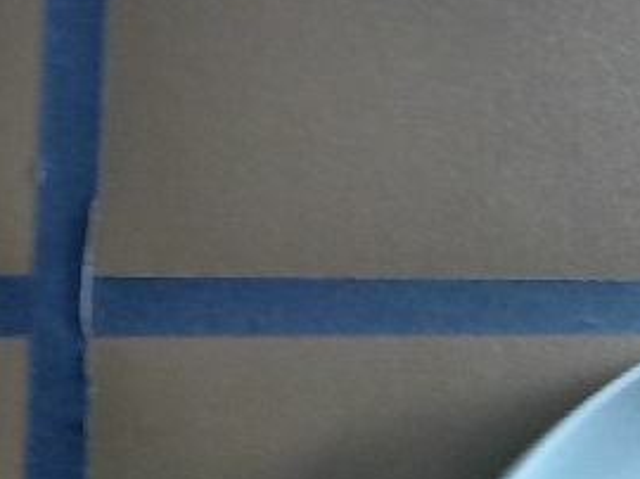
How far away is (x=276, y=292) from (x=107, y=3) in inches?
2.15

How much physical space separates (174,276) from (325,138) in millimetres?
34

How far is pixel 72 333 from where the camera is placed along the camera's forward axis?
17.9 cm

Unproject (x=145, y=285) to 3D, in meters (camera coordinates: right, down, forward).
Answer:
(-0.028, 0.008, 0.182)

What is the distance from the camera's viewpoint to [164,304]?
0.598 ft

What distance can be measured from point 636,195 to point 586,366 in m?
0.03

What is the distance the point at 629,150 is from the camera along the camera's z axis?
19.7 cm

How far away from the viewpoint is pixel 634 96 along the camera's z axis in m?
0.20

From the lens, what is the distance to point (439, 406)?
190mm

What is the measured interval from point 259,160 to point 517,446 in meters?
0.07

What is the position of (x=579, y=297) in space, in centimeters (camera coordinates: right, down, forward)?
(4.5, 1.0, 19.6)

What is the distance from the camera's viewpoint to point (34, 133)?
0.591 feet

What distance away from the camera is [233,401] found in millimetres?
183

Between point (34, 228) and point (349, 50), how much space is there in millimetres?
59

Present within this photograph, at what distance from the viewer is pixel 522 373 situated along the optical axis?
19.3 cm

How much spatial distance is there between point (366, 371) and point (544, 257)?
0.121ft

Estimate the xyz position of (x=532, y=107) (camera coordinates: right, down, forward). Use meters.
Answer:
(0.036, -0.022, 0.193)

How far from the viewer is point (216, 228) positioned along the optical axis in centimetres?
18.3
